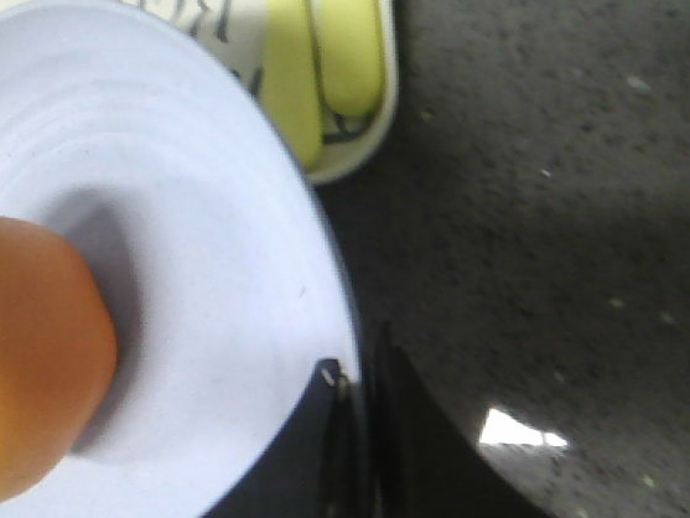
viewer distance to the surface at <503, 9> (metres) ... 0.20
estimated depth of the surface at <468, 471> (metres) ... 0.08
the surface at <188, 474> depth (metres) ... 0.15
